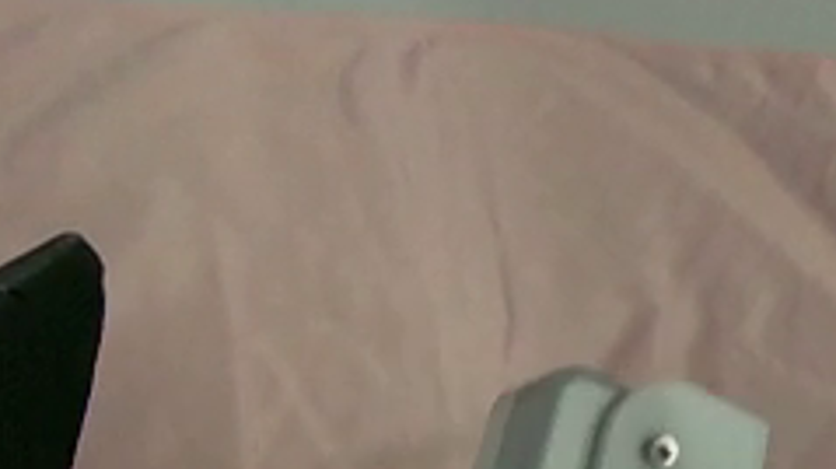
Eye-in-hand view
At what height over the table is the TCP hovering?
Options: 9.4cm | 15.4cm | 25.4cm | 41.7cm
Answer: 41.7cm
